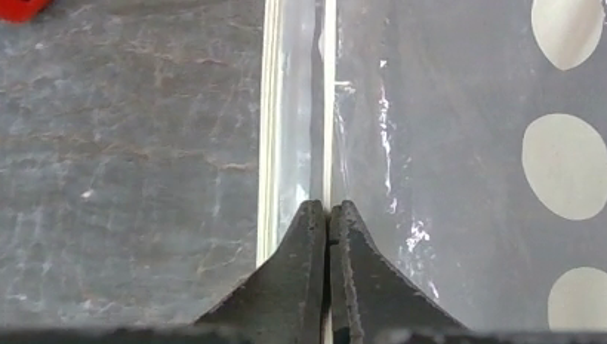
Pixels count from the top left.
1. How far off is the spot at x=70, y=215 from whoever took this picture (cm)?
I'd say 35.6cm.
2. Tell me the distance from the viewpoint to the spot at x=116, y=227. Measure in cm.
Its depth is about 34.4cm.
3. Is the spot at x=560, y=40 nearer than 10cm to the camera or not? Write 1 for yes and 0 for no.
0
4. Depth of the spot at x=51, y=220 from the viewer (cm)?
Around 36.1cm.
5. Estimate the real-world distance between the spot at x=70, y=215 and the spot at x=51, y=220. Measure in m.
I get 0.013m.
